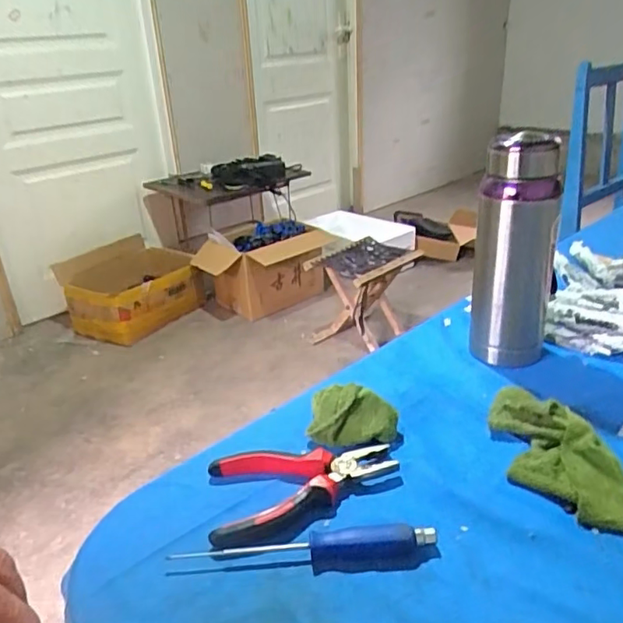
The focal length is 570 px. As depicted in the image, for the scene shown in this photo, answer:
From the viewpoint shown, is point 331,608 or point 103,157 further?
point 103,157

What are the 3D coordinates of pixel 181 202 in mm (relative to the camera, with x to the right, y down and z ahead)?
(-544, -457, 2381)

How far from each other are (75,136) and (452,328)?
2035 mm

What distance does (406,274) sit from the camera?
252.8 centimetres

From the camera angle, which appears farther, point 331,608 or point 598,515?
point 598,515

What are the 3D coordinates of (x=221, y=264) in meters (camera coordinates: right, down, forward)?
(-0.339, -0.178, 2.151)

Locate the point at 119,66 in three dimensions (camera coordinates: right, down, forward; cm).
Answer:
(-79.2, -101.1, 235.5)

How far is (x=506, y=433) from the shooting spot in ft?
1.695

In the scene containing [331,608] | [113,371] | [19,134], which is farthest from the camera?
[19,134]

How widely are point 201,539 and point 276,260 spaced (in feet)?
5.648

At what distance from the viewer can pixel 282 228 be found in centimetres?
229.7

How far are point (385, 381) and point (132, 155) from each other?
2247 millimetres

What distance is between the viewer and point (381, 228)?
2.651 m

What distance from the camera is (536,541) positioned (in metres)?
0.413

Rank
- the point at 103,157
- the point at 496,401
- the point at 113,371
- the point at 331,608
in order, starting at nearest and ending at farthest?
the point at 331,608
the point at 496,401
the point at 113,371
the point at 103,157

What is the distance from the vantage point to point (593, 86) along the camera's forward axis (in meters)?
1.479

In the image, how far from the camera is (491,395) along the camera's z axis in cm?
57.7

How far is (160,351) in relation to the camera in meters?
1.989

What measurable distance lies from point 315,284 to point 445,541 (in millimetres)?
1815

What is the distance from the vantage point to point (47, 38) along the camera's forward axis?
7.148 feet

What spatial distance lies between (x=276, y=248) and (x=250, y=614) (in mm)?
1770

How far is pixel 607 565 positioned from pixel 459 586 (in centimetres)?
10.3

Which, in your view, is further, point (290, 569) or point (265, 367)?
point (265, 367)
